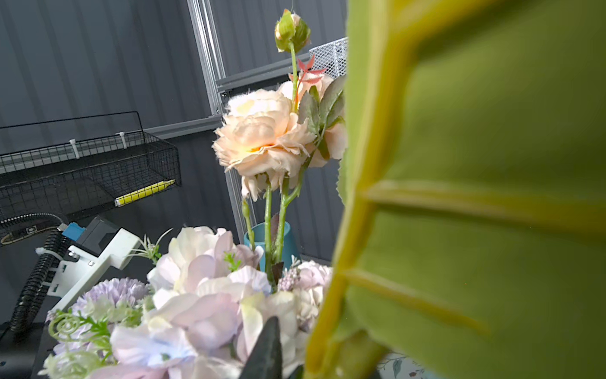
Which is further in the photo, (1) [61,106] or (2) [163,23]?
(2) [163,23]

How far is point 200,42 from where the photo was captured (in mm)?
783

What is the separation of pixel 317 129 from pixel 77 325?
177mm

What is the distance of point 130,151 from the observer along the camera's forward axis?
0.668 meters

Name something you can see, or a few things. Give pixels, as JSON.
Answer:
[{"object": "big green leaf", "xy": [539, 184]}]

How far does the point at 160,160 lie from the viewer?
2.355ft

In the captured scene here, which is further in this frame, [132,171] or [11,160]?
[132,171]

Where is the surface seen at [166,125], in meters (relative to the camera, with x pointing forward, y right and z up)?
(0.733, -0.344, 0.154)

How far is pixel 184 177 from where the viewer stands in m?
0.797

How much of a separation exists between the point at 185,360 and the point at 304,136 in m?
0.133

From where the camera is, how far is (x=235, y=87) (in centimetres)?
78.2

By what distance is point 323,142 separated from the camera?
21.9 cm

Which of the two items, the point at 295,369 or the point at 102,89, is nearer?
the point at 295,369

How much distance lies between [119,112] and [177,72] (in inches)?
7.03

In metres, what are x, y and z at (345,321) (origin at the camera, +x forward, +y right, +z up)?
(0.070, 0.010, -0.028)

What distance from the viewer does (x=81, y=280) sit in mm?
269

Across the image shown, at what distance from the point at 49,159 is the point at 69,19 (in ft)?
0.882

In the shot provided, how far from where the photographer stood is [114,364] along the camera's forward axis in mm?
118
